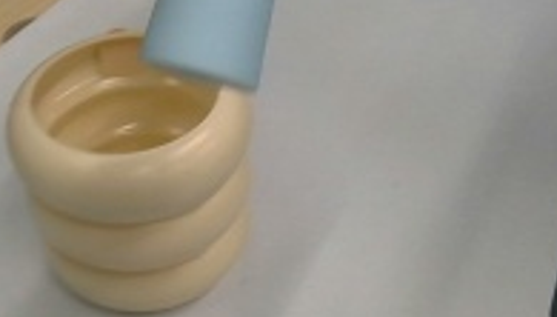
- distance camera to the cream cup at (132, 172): 22.5 centimetres.
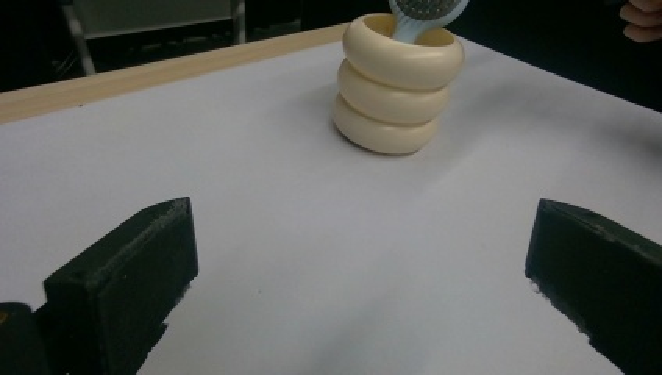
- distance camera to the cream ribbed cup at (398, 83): 26.4 centimetres.
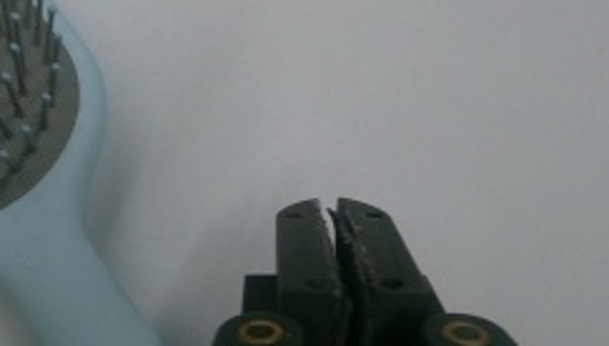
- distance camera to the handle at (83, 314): 11.3 centimetres.
